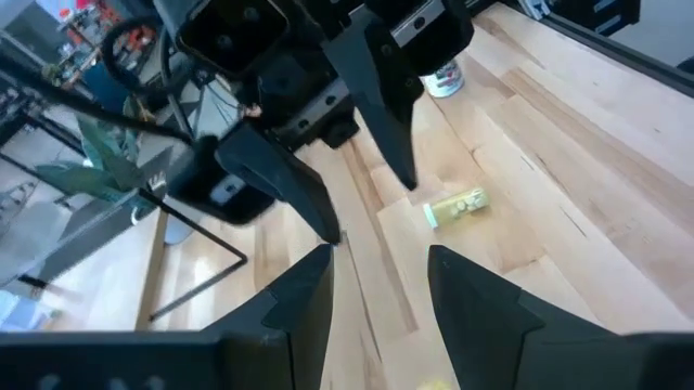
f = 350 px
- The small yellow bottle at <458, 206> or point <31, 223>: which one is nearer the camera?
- the small yellow bottle at <458, 206>
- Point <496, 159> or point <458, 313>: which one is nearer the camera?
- point <458, 313>
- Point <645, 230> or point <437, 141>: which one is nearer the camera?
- point <645, 230>
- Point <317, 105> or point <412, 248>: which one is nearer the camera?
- point <317, 105>
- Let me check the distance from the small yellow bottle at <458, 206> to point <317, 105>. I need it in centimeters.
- ~23.2 cm
